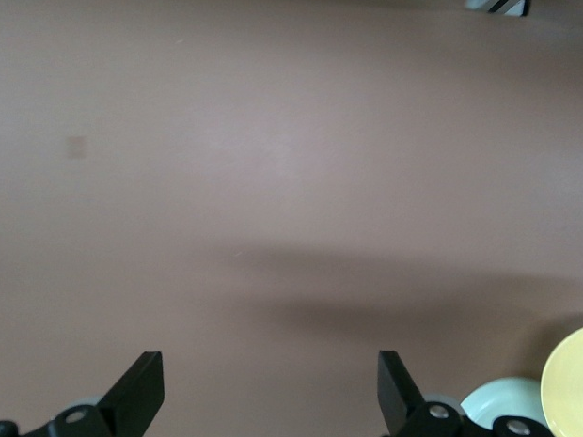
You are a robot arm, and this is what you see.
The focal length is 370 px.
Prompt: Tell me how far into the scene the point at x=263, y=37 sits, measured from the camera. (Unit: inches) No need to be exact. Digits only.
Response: 19

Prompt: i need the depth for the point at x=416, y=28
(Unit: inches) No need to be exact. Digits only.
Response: 18

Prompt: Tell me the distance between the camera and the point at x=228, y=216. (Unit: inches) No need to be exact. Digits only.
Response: 19

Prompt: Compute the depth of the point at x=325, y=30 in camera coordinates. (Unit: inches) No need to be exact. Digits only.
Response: 19

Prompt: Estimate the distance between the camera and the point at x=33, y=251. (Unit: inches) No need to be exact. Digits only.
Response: 19

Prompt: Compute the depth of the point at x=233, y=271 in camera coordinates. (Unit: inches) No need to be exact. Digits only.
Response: 19

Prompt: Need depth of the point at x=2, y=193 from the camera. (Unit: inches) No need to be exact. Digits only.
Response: 19

